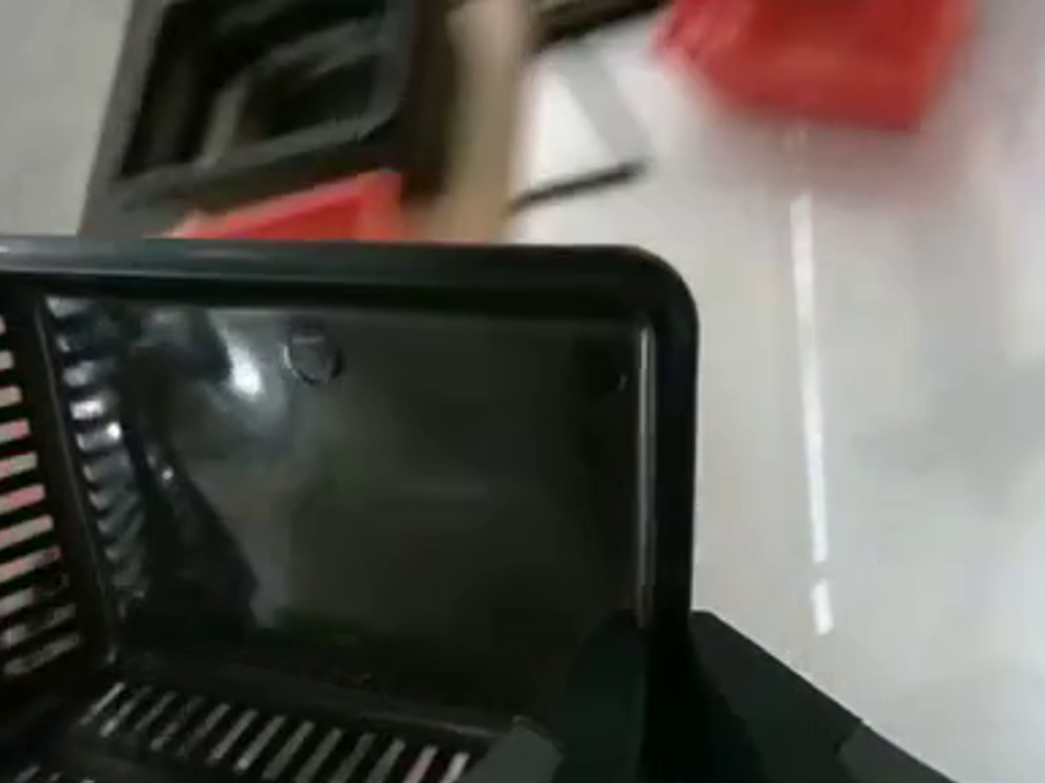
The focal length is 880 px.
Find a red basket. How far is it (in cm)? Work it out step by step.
Location: (829, 58)
Endpoints: (688, 65), (948, 65)
Size in the image = 948 - 688 = 260 px
Real size ≈ 13.6 cm
Distance from the camera = focal length × real size / size in the image = 880 × 13.6 / 260 = 46.0 cm
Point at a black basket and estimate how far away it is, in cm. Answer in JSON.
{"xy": [96, 651], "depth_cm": 19.4}
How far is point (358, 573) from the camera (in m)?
0.177
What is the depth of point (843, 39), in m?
0.481
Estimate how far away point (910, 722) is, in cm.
38.3
